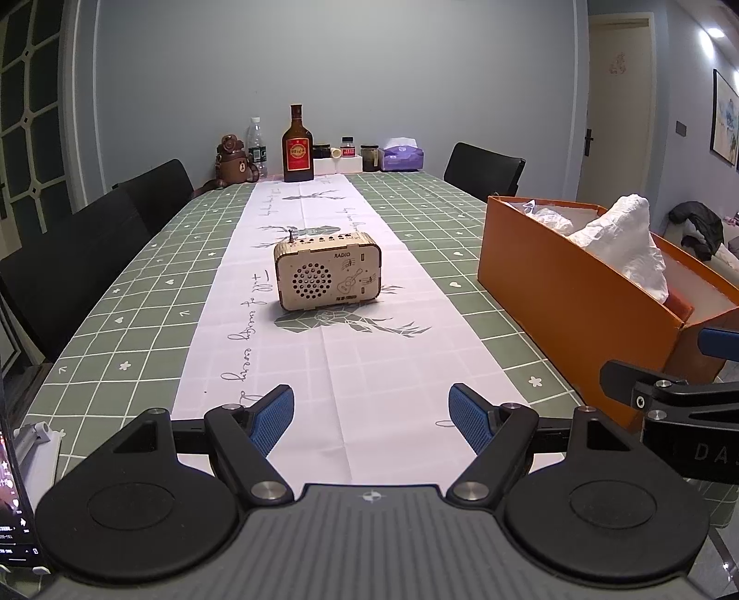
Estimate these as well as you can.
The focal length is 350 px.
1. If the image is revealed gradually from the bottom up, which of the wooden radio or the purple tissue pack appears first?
the wooden radio
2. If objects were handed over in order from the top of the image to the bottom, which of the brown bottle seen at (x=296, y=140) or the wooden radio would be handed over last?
the wooden radio
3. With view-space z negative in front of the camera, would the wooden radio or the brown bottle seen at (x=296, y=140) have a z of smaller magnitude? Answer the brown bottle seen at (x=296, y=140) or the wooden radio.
the wooden radio
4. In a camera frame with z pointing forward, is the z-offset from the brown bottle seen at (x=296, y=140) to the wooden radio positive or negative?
negative
